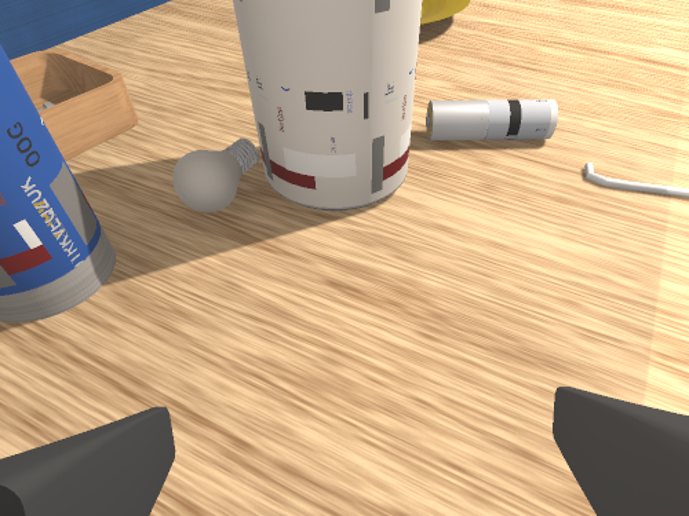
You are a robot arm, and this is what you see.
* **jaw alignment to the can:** 1cm left / 10cm up.
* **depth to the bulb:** 20cm.
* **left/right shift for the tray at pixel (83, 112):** 14cm left.
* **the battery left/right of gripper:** Right.
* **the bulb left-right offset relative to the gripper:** 6cm left.
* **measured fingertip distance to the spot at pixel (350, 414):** 4cm.
